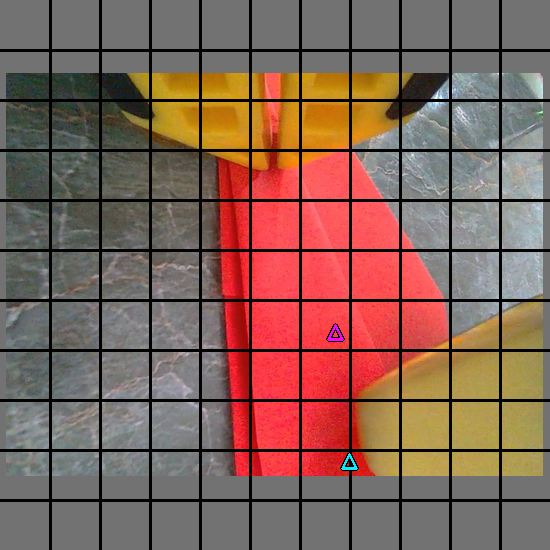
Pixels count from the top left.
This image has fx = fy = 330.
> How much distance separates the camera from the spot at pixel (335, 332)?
8.8 cm.
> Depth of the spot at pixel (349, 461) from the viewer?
8.2 cm.
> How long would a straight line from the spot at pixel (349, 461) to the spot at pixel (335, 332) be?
3.2 cm.
